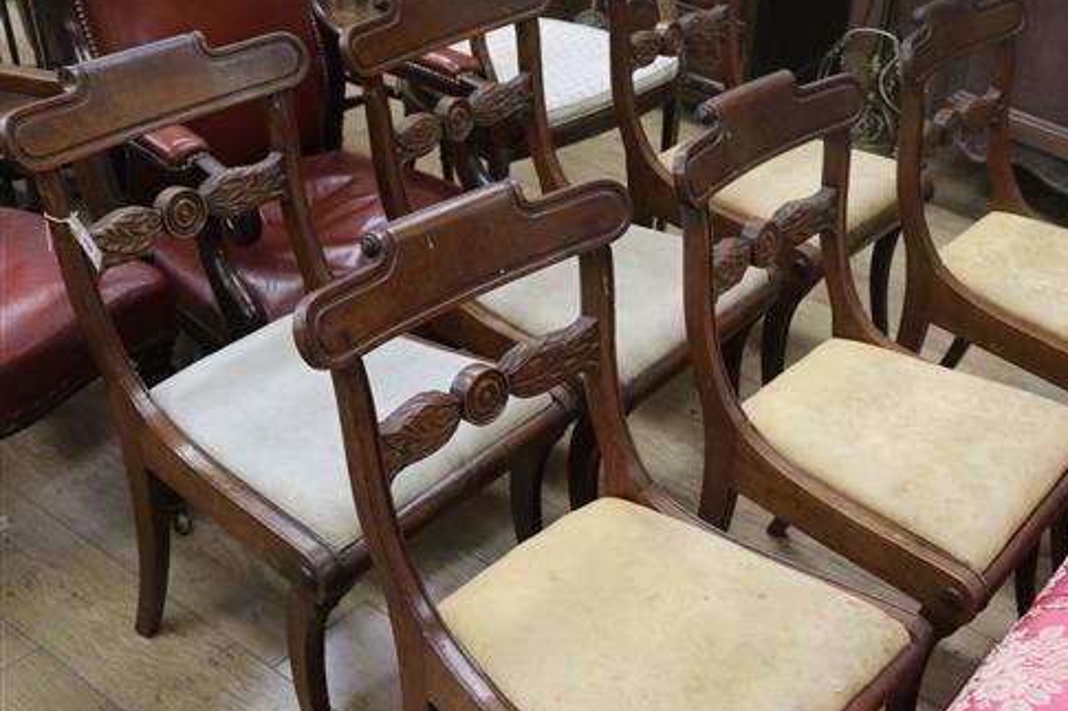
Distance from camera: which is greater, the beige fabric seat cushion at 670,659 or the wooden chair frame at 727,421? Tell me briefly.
The wooden chair frame is further away.
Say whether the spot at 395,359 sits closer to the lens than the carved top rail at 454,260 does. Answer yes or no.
No.
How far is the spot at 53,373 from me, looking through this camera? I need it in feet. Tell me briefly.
The camera is 8.4 feet from the spot at 53,373.
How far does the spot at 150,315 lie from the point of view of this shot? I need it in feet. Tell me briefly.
Maybe 8.7 feet.
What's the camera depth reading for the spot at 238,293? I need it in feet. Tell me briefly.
The spot at 238,293 sits about 8.5 feet away.
